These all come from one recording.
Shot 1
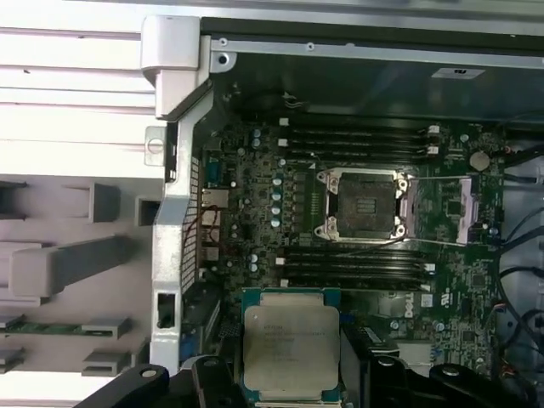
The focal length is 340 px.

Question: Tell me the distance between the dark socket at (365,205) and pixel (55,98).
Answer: Going straight from the dark socket at (365,205) to pixel (55,98) covers 34.7 centimetres.

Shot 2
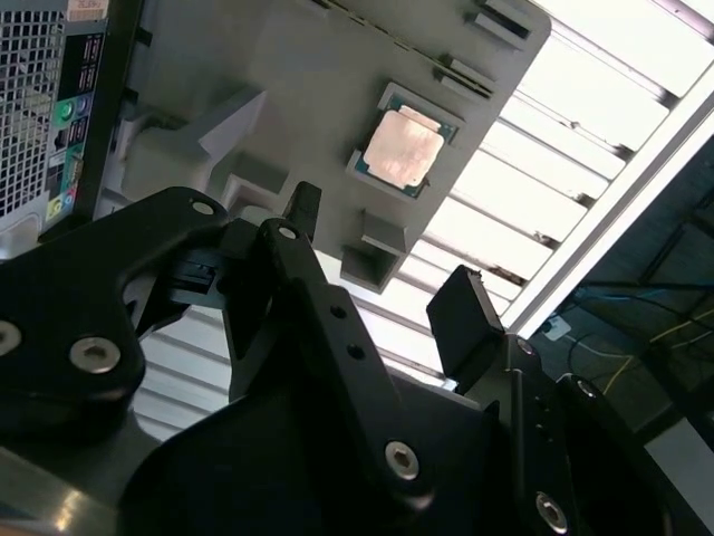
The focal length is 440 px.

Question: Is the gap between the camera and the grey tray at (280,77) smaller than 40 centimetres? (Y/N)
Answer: Y

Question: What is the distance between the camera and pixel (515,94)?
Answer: From the lens, pixel (515,94) is about 28.7 centimetres away.

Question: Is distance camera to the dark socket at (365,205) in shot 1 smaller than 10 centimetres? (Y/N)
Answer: N

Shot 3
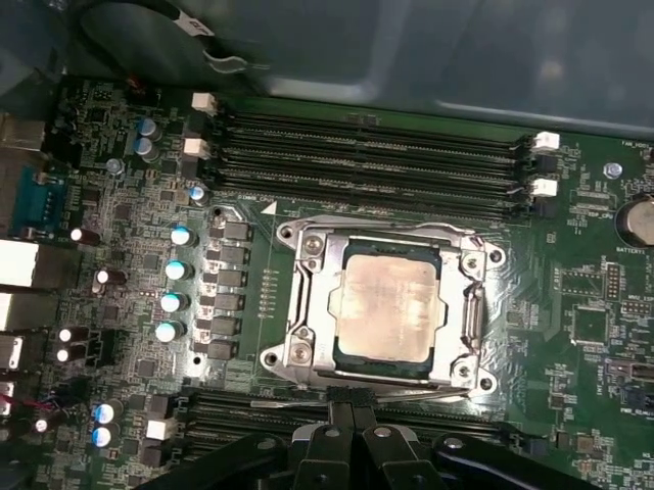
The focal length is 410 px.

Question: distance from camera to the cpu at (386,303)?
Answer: The z-distance from the camera to the cpu at (386,303) is 17.4 centimetres.

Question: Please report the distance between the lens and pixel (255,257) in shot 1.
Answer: From where the picture was taken, pixel (255,257) in shot 1 is about 33.5 centimetres away.

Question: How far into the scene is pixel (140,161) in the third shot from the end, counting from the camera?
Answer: The depth of pixel (140,161) in the third shot from the end is 35.7 centimetres.

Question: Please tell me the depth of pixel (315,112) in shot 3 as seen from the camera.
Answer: From where the picture was taken, pixel (315,112) in shot 3 is about 19.0 centimetres away.

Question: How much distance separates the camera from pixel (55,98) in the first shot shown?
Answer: Seen from the camera, pixel (55,98) in the first shot shown lies at a depth of 35.6 centimetres.

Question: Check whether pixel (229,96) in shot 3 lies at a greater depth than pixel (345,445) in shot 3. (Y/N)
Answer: Y

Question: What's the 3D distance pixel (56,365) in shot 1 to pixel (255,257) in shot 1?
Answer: A straight line from pixel (56,365) in shot 1 to pixel (255,257) in shot 1 would be 24.4 centimetres long.

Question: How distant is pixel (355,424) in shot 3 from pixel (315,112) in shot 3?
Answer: A string stretched from pixel (315,112) in shot 3 to pixel (355,424) in shot 3 would measure 13.6 centimetres.

